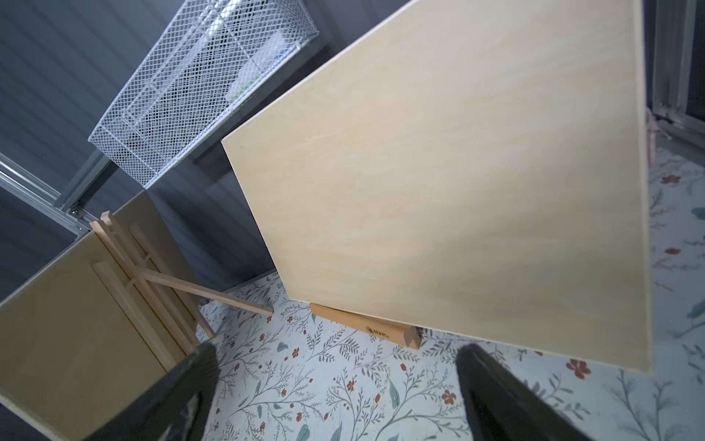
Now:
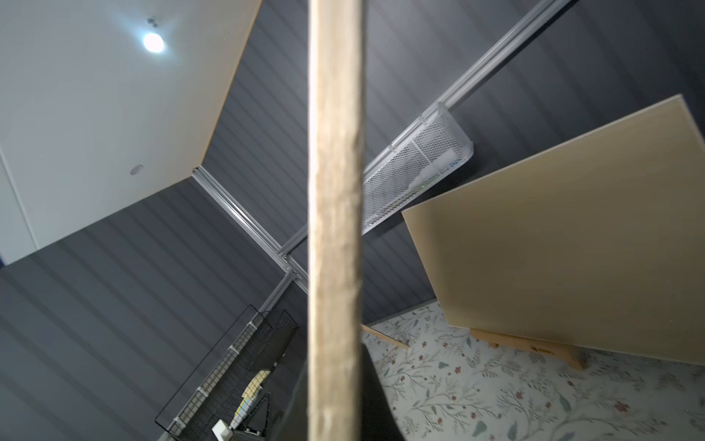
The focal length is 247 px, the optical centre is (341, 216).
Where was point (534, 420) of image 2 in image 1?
[359, 421]
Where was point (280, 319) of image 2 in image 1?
hidden
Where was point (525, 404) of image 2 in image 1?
[355, 398]
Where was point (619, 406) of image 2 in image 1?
[446, 397]
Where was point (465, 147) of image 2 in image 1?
[300, 28]
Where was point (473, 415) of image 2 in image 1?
[298, 416]
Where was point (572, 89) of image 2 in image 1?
out of view
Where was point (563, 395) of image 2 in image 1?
[394, 384]
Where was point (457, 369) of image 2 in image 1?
[295, 352]
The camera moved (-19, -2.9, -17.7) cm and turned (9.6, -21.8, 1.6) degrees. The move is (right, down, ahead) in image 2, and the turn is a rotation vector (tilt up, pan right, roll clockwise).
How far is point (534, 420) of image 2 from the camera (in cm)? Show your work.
Same point in image 1: (359, 421)
Lens distortion: small, but non-square pixels can throw off triangulation
Depth ≈ 42.3 cm
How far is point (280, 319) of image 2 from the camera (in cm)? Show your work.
Same point in image 1: hidden, so can't triangulate
Depth ≈ 95.1 cm
